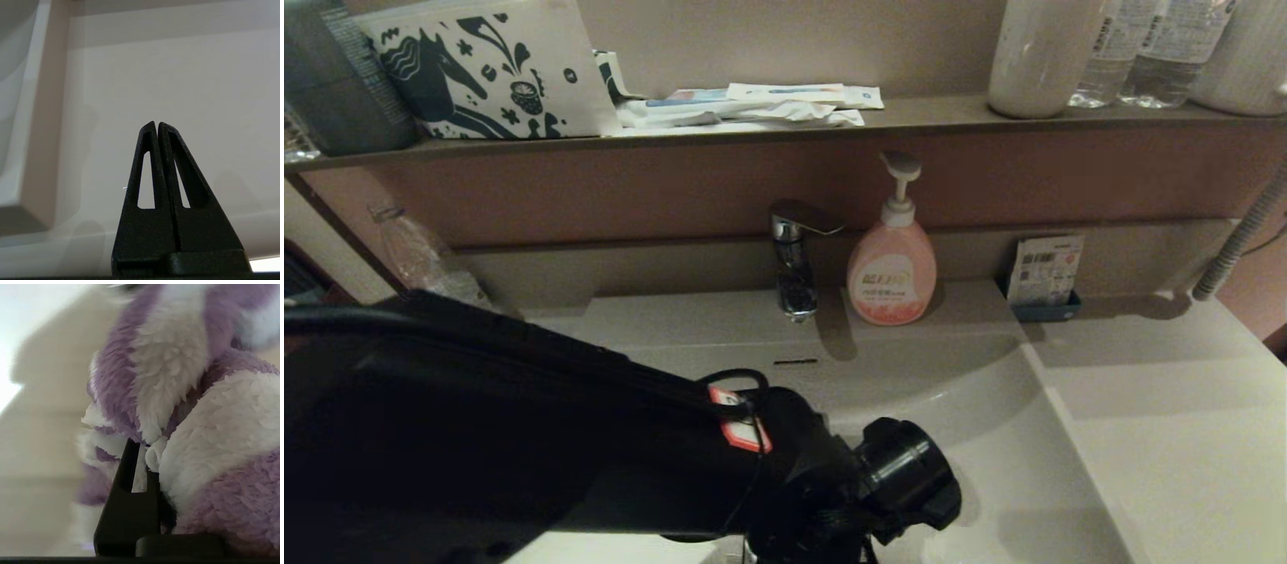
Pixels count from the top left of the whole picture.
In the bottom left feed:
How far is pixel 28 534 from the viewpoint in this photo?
205 millimetres

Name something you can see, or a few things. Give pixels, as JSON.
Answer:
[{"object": "towel", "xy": [218, 439]}]

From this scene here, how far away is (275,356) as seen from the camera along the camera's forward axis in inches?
5.43

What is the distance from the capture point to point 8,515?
205 mm

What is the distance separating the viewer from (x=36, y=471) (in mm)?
187

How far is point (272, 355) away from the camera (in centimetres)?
13.8

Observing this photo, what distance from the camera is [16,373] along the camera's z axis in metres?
0.17

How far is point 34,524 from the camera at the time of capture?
0.20 meters

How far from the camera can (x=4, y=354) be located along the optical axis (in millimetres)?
165

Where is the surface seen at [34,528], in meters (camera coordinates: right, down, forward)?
(-0.082, 0.082, 0.201)
